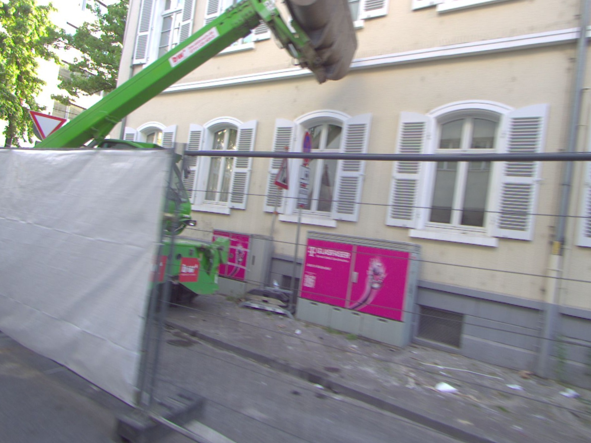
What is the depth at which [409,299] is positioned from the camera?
5.72 m

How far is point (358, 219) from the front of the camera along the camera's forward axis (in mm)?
6968

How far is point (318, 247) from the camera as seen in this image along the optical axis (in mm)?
6628

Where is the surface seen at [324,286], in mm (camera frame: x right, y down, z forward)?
(517, 1110, 6482)

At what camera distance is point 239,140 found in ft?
29.0

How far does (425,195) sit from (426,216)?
0.38 metres

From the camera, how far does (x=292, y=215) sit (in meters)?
8.02

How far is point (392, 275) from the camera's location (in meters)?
5.81

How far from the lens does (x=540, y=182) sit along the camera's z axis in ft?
17.7

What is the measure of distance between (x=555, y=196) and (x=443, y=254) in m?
1.80

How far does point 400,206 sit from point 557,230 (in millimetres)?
2391

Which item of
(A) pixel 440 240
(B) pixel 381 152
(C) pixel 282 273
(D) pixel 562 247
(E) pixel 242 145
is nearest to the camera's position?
(D) pixel 562 247

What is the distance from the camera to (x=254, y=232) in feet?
27.4

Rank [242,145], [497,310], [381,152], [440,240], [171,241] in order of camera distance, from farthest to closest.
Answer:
[242,145] → [381,152] → [440,240] → [497,310] → [171,241]

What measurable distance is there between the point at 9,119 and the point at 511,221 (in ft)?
99.7

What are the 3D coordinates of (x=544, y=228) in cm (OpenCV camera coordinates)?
(372, 10, 532)

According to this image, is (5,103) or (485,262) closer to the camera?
(485,262)

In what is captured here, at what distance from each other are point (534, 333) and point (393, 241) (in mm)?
2522

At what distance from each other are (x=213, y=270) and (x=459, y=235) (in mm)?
4249

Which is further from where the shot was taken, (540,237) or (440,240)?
(440,240)

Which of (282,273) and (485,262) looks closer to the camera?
(485,262)

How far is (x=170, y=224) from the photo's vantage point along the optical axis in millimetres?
2513

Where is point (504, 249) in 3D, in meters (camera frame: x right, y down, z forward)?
(3.27, 0.41, 5.59)
